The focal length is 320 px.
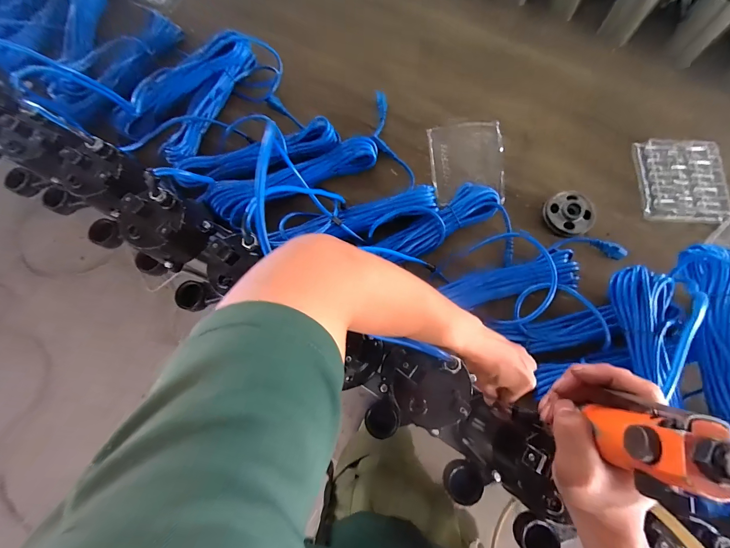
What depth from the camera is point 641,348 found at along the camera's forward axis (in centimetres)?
48.7

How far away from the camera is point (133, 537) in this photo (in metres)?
0.090

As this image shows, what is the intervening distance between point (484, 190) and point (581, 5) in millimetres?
601

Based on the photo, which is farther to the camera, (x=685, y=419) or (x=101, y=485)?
(x=685, y=419)

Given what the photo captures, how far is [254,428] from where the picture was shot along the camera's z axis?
0.125m

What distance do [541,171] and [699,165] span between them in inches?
11.87

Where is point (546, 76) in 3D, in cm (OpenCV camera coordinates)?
(40.4, -44.0, 71.9)

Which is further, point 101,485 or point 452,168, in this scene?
point 452,168

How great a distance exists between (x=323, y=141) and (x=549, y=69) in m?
0.531

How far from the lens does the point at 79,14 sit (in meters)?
0.855

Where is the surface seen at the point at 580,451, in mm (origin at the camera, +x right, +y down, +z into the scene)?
(147, 121, 220)

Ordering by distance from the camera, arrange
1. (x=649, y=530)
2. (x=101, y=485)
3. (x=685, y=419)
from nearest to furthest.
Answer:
(x=101, y=485)
(x=685, y=419)
(x=649, y=530)

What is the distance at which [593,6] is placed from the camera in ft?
2.531

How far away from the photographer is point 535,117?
70.6cm

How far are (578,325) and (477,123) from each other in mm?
440

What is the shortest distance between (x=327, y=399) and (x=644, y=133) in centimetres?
84.8

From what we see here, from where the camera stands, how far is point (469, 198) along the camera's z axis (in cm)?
61.5

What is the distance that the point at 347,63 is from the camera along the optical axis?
2.455ft

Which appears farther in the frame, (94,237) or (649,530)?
(94,237)

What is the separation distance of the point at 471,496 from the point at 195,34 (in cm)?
115.8

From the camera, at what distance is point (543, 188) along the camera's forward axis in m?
0.663

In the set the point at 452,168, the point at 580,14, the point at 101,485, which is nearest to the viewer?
the point at 101,485

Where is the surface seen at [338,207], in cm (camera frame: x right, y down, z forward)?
(-5.0, -12.8, 61.4)
